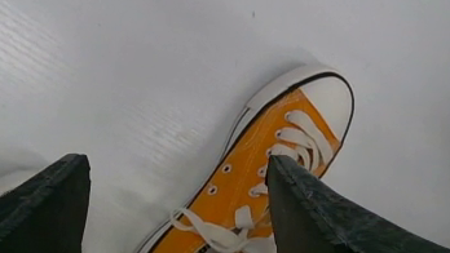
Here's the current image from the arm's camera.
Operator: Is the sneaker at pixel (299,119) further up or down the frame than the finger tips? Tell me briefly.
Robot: The sneaker at pixel (299,119) is further up in the frame.
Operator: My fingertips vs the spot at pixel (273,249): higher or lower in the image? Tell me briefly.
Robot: In the image, the fingertips appear higher than the spot at pixel (273,249).
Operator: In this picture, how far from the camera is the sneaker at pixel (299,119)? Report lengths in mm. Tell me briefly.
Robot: Around 388 millimetres.
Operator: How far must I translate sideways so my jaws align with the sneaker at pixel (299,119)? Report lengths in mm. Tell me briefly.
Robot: 84 millimetres right, approximately.
